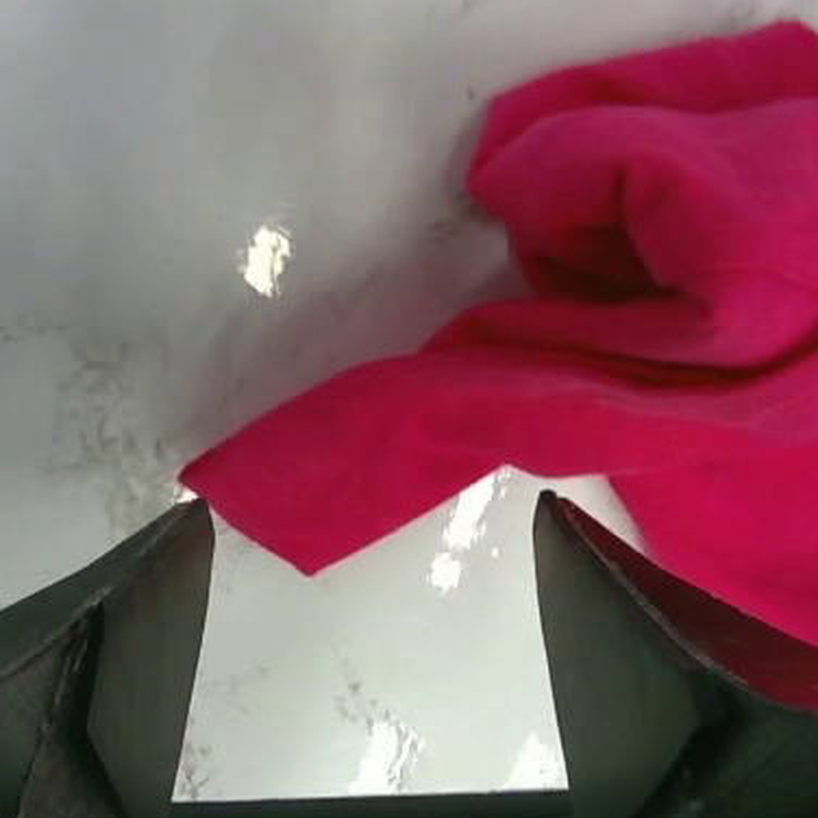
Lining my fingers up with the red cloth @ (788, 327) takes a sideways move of eight centimetres to the right.
